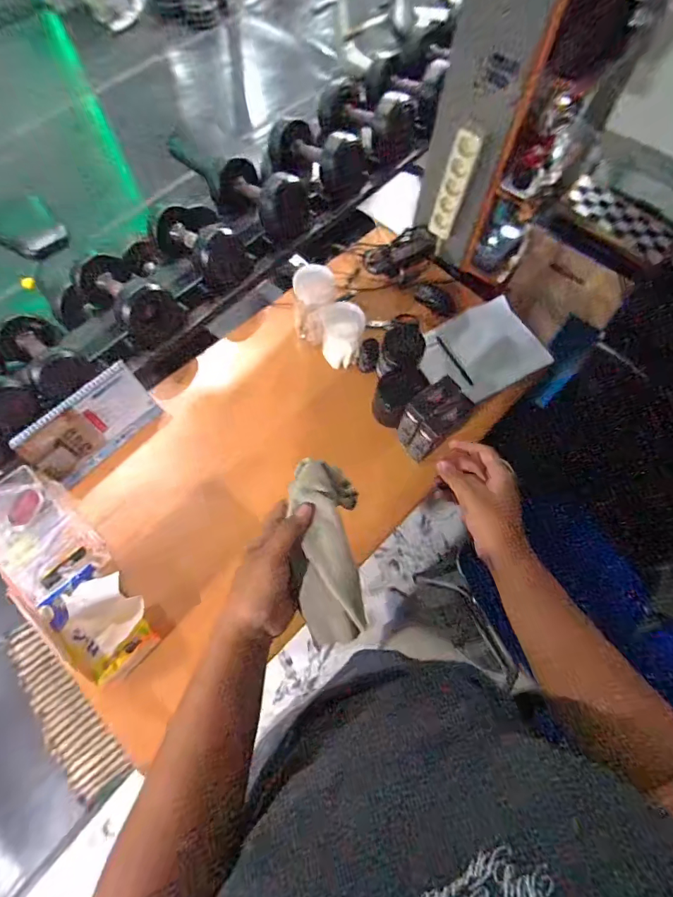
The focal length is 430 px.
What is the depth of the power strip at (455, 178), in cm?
103.9
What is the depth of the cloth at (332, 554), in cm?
44.1
